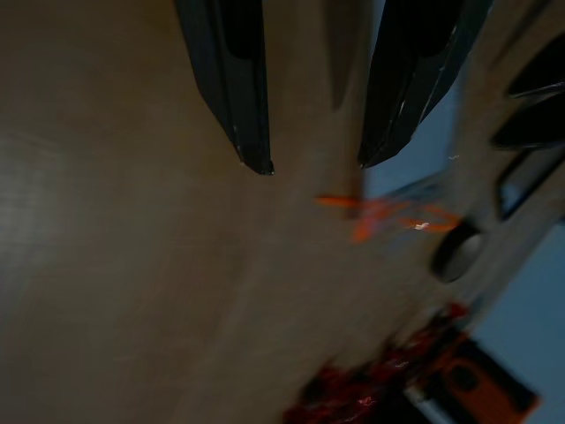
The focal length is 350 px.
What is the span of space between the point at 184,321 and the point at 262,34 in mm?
107

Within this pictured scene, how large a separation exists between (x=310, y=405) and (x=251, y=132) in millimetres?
220

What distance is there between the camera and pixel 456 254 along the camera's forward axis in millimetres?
256

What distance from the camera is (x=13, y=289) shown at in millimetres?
94

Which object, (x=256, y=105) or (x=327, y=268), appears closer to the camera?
(x=256, y=105)

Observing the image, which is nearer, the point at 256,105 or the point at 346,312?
the point at 256,105

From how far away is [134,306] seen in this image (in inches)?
4.69

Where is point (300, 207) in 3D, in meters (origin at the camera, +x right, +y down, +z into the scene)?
(0.007, -0.006, 0.140)

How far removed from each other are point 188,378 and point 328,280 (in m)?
0.08

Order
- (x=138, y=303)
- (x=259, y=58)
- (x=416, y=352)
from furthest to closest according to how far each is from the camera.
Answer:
(x=416, y=352), (x=138, y=303), (x=259, y=58)

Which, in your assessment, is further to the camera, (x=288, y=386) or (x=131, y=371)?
(x=288, y=386)

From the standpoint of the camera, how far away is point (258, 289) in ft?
0.50

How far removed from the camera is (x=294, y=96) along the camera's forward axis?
0.11m

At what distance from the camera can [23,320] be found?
0.10m

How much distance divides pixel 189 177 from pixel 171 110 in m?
0.02

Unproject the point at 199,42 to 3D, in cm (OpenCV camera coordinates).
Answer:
(-1.5, -3.3, 6.4)

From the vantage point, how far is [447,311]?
34.4 cm

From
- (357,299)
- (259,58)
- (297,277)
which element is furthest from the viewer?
(357,299)

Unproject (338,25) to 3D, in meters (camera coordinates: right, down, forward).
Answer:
(0.016, -0.059, 0.105)

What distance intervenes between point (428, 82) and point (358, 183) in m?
0.08

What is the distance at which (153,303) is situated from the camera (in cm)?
12.3

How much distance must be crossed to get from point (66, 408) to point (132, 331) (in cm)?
3.7

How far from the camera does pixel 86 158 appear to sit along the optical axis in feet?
0.28
